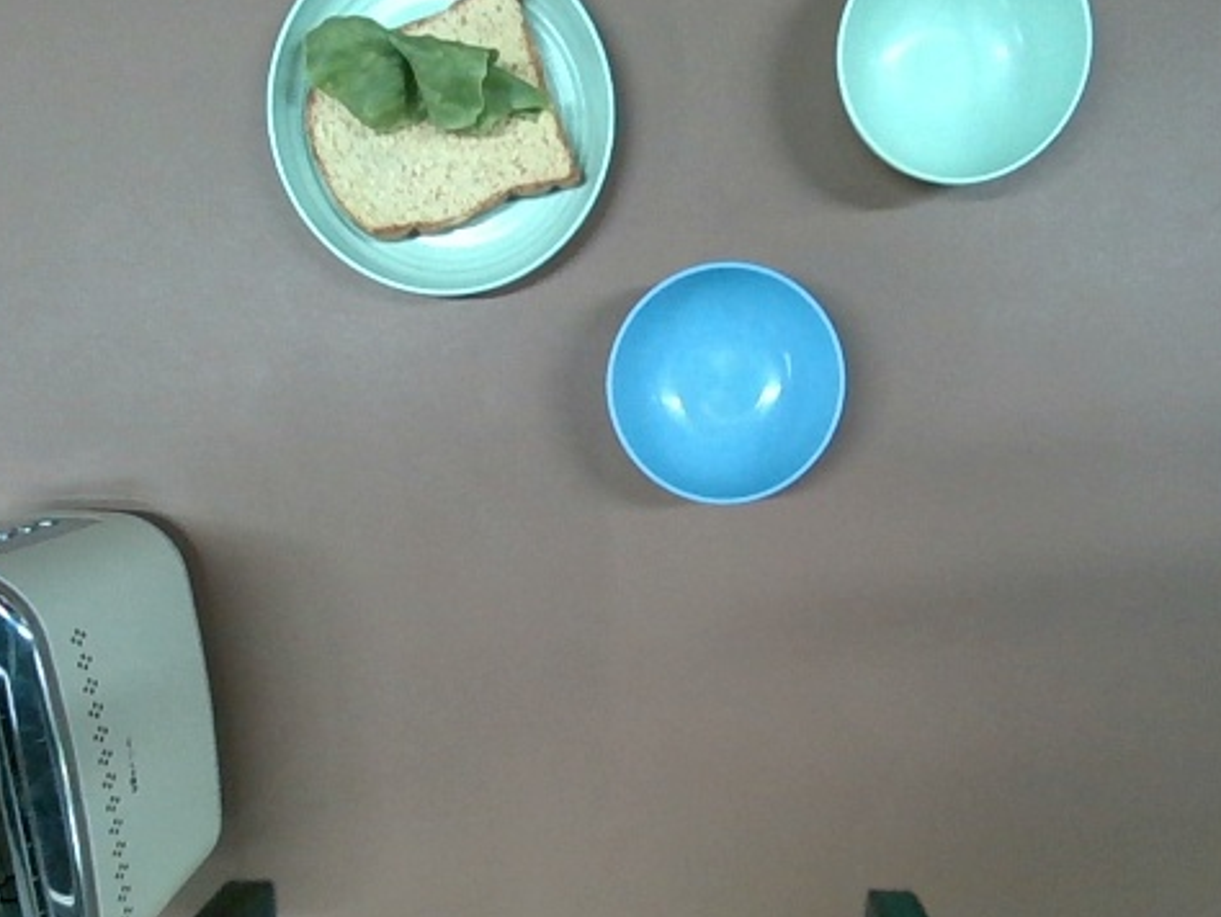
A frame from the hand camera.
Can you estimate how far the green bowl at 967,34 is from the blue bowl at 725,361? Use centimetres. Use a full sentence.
The segment joining the blue bowl at 725,361 and the green bowl at 967,34 has a length of 22.8 cm.
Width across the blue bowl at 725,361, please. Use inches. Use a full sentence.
The real-world width of the blue bowl at 725,361 is close to 5.3 in.
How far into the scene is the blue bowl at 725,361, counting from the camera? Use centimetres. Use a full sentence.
The distance between the lens and the blue bowl at 725,361 is 61.0 cm.
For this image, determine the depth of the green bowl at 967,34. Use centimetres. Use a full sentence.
The estimated depth of the green bowl at 967,34 from the camera is 56.5 cm.
